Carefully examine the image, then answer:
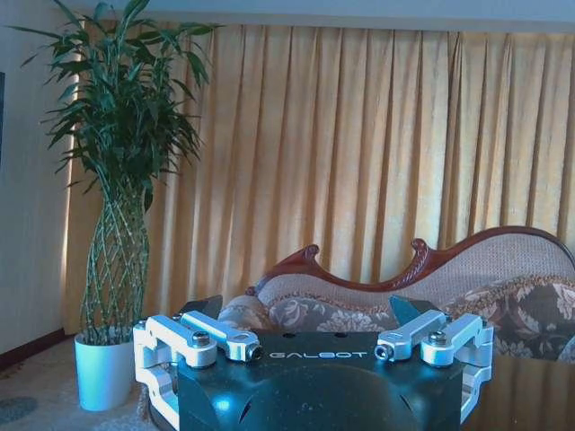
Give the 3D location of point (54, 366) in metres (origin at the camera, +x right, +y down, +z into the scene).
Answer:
(-1.455, 0.910, 2.177)

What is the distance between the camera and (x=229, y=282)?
8.328 ft

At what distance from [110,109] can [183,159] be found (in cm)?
84.0

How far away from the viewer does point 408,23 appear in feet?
7.558

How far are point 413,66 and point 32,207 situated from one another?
2.682m

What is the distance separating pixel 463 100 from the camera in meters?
2.386

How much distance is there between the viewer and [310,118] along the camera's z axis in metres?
2.462

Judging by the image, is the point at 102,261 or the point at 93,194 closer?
the point at 102,261

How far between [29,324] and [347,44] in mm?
2839

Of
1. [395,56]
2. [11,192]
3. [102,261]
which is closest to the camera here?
[102,261]

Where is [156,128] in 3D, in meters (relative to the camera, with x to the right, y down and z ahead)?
(-0.668, -0.461, 1.782)

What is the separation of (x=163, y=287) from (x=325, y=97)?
69.65 inches

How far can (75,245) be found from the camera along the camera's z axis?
2.570 m

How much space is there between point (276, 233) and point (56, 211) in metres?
1.554

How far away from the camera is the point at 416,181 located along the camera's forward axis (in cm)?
239.5

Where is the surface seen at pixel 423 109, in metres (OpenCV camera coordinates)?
(0.909, -0.752, 2.388)

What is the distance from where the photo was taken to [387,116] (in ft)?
7.931

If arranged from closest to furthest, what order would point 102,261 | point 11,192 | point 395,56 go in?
point 102,261, point 11,192, point 395,56

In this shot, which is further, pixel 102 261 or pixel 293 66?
pixel 293 66

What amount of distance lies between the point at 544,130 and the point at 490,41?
2.291 ft

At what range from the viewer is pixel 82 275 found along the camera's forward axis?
2.499 metres

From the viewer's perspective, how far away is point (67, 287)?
2.580 meters

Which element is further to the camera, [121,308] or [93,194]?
[93,194]
